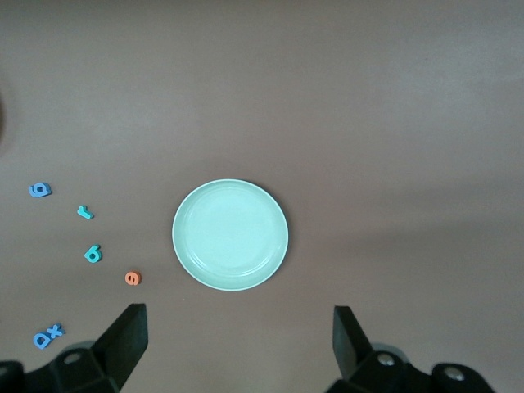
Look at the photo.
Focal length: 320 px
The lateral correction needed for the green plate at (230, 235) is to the left.
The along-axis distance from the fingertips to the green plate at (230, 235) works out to 15.5 inches.
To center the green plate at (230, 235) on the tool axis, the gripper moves 1.8 inches left and 2.1 inches down.
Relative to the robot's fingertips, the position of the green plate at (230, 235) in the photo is higher.
